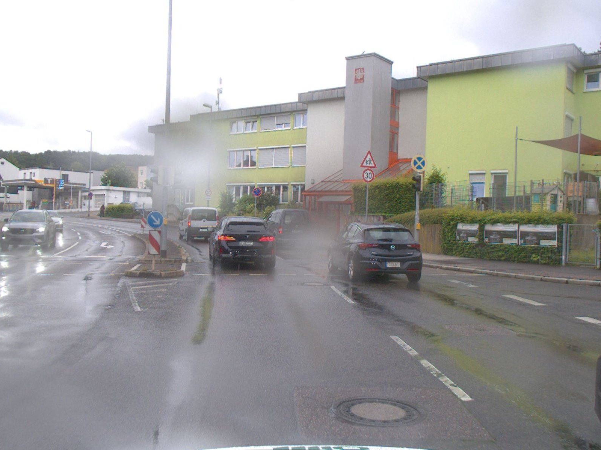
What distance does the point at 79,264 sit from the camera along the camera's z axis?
18.2 meters

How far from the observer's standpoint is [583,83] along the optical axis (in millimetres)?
37540

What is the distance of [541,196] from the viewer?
87.5 ft

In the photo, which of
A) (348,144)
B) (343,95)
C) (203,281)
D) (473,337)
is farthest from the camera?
(343,95)

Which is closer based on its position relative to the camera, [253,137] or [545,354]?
[545,354]

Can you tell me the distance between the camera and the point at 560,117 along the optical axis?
117ft

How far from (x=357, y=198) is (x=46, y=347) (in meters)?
28.3

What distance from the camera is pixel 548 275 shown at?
16434 millimetres

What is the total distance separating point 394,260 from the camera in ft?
47.4

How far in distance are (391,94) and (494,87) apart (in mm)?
7841

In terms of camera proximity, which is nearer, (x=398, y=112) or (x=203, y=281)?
(x=203, y=281)

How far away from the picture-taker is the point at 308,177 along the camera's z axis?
50051 millimetres

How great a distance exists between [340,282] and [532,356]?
24.8 ft

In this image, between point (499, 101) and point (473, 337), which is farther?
point (499, 101)

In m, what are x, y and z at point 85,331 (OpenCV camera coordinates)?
(-2.87, 1.35, 8.03)

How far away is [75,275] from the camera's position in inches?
587

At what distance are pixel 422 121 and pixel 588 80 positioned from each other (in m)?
11.0

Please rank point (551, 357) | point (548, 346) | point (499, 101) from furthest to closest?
point (499, 101)
point (548, 346)
point (551, 357)

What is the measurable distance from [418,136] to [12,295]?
36.5 metres

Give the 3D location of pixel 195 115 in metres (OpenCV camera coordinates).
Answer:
(-10.64, -10.62, 61.37)

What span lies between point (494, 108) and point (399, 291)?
27348mm

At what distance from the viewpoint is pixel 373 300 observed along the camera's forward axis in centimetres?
1439

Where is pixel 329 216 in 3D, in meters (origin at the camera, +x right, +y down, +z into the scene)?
(1.95, -0.53, 41.33)
